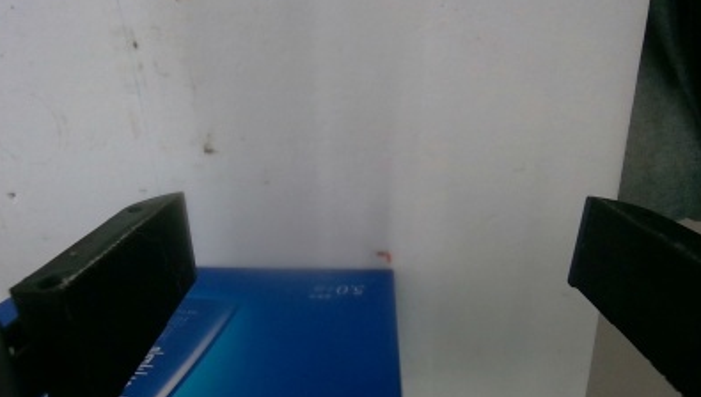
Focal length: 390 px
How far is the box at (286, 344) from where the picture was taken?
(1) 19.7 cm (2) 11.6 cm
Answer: 1
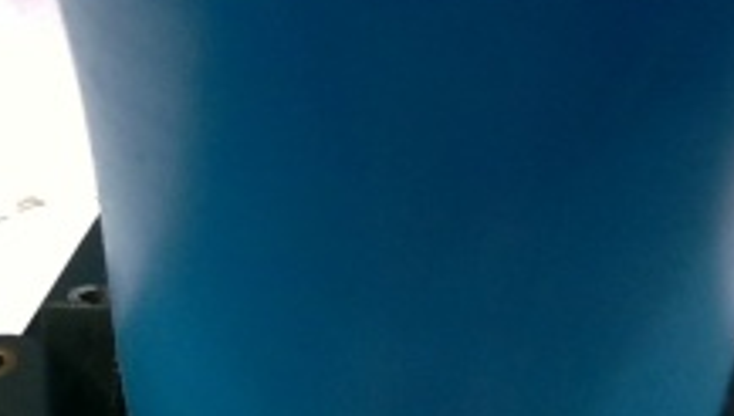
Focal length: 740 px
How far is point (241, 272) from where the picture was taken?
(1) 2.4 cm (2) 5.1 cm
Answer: 2
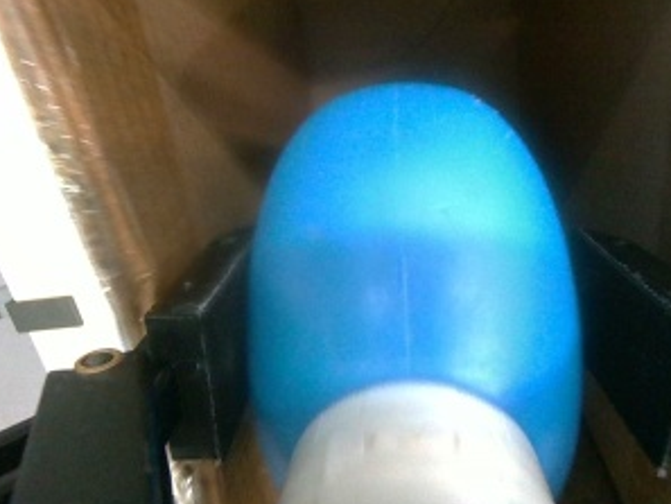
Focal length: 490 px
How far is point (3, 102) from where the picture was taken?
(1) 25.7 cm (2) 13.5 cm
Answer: 1
